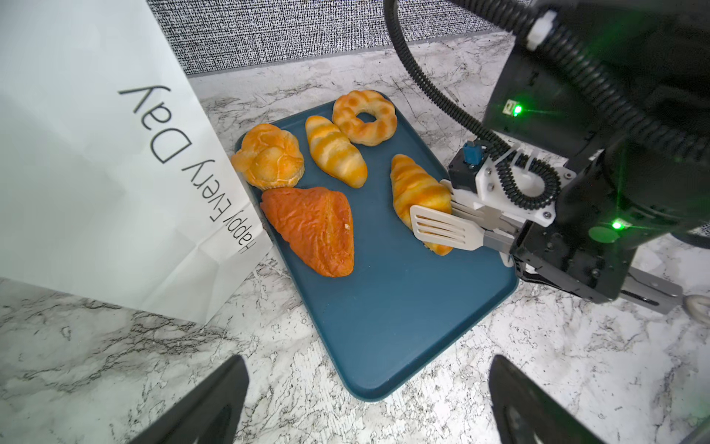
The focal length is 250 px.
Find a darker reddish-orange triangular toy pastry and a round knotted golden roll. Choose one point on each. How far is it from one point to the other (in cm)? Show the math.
Darker reddish-orange triangular toy pastry: at (309, 216), depth ≈ 29.2 cm
Round knotted golden roll: at (358, 102), depth ≈ 40.2 cm
Offset across the image ≈ 18.6 cm
Depth offset = 40.2 − 29.2 = 11.0 cm
Straight-line distance = √(offset across the image² + depth offset²) = √(18.6² + 11.0²) = 21.6 cm
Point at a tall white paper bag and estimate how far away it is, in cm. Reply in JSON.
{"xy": [131, 225], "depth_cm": 14.5}
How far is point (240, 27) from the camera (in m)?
0.424
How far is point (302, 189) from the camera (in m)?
0.322
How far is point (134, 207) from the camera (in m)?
0.140
